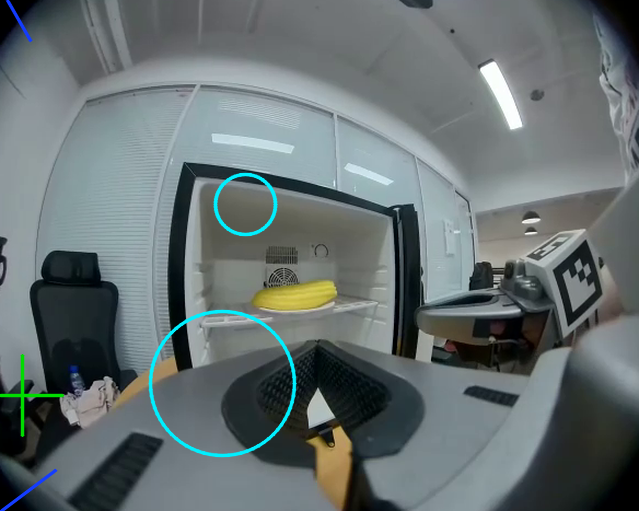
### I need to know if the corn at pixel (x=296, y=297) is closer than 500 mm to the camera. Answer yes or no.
yes

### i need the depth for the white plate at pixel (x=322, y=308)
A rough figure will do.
about 283 mm

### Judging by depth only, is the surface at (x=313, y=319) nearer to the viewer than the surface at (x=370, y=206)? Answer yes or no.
no

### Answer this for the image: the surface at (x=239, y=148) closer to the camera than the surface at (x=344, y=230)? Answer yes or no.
no

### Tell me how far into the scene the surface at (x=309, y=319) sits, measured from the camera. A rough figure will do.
about 452 mm

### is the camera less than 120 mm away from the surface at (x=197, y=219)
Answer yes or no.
no

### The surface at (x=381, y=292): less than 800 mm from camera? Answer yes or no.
yes

